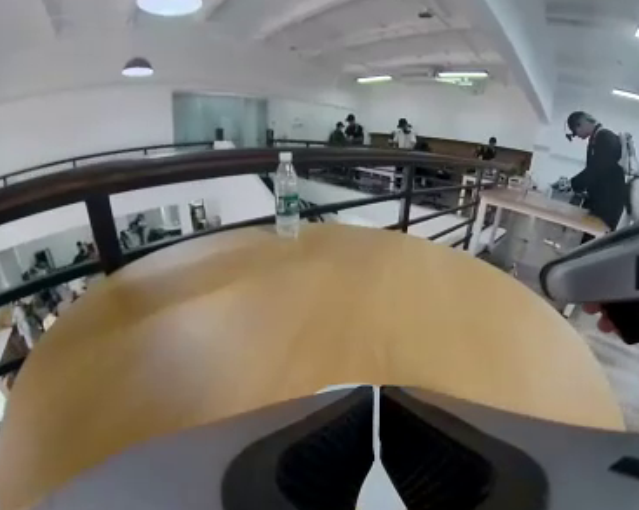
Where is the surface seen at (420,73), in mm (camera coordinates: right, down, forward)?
(2128, -4166, 4981)

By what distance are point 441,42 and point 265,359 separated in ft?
20.24

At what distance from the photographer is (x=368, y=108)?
5.91 meters

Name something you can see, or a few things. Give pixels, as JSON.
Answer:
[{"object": "dark curved railing", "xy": [9, 216]}]

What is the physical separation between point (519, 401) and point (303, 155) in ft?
2.88

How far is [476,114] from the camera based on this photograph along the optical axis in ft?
16.14

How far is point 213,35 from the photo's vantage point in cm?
450.6

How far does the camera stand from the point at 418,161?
4.324 ft

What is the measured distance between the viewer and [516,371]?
286mm

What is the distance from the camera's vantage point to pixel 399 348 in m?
0.35

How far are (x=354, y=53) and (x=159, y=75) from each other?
13.703 ft

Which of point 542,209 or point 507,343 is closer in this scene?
point 507,343

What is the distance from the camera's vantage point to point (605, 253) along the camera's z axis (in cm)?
9.5

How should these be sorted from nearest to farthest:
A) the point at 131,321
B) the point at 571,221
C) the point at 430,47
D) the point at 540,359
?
the point at 540,359 → the point at 131,321 → the point at 571,221 → the point at 430,47

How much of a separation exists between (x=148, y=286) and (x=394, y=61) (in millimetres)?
6564

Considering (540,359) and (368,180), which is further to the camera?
(368,180)

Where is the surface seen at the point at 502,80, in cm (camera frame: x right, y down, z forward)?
(397.5, -407.5, 442.1)

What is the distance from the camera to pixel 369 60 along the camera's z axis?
5.28 metres
